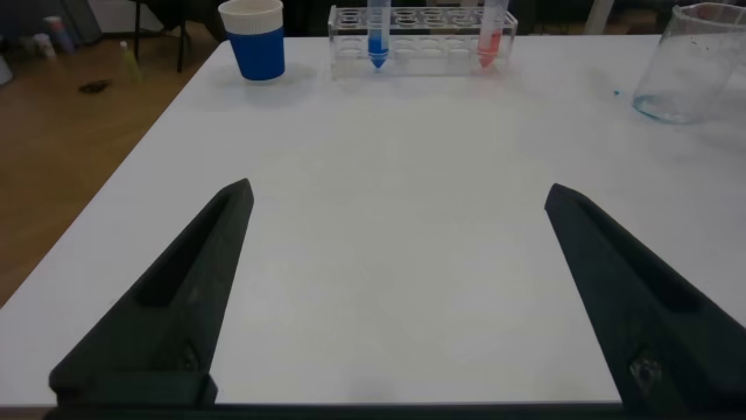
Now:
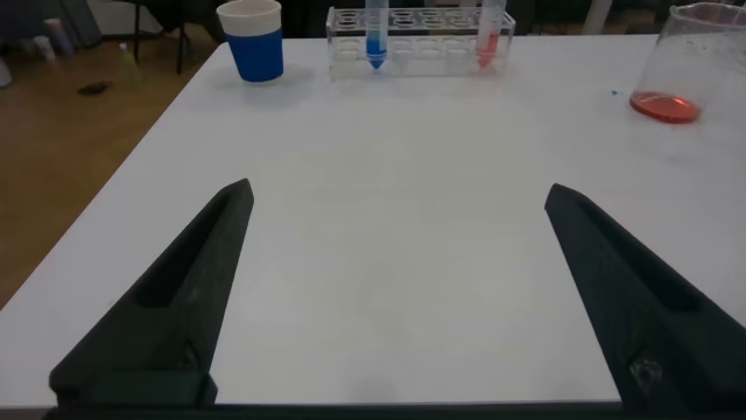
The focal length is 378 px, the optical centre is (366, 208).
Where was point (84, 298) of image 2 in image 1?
[84, 296]
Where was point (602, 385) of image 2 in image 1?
[602, 386]
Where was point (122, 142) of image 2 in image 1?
[123, 140]
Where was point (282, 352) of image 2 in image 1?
[283, 352]
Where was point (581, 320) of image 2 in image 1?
[582, 321]
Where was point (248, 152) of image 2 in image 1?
[249, 150]
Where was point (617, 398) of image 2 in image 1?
[617, 399]
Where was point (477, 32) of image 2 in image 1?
[479, 31]
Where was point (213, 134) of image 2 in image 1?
[214, 133]
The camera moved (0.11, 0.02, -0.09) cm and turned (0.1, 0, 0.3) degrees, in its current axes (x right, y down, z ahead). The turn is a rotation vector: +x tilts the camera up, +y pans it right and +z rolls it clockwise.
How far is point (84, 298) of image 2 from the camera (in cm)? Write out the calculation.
Same point in image 1: (84, 296)
Lens distortion: small
Corrected for the turn = (84, 296) rotated by (-0.1, 0, -0.3) degrees = (84, 298)
Shift in x = 84 - 84 = 0 px, too small to triangulate
Depth by eye ≈ 26.7 cm
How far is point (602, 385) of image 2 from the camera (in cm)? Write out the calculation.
Same point in image 1: (602, 386)
Lens distortion: small
Corrected for the turn = (602, 386) rotated by (-0.1, 0, -0.3) degrees = (603, 386)
Shift in x = 603 - 602 = 1 px, too small to triangulate
Depth by eye ≈ 21.8 cm
